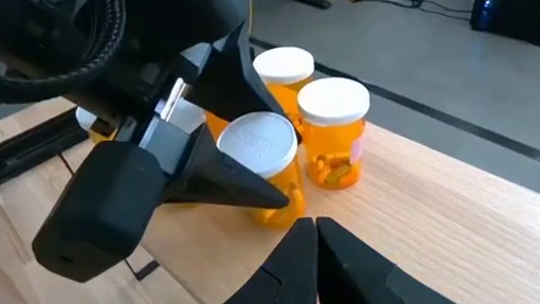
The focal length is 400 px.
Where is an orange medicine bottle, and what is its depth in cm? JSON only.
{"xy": [335, 97], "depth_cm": 25.8}
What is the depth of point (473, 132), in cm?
184.0
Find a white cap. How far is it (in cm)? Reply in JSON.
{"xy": [256, 139], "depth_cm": 23.8}
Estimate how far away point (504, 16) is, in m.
2.563
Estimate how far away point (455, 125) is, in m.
1.898
